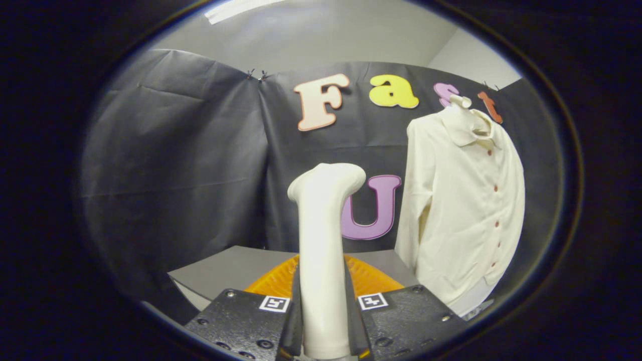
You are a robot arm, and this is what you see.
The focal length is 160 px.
The distance between the lens and the shirt at <463, 205> is 9.5 in.
As the crow flies, the shirt at <463, 205> to point <321, 78> is 31.7 in.
The camera sees point <195, 134> at a depth of 15.7 in.
Point <373, 100> appears at a camera distance of 23.5 in.
Comparing point <335, 126> with point <423, 228>, the nearer to the camera is point <423, 228>.
The camera sees point <243, 154> at a depth of 21.5 in.
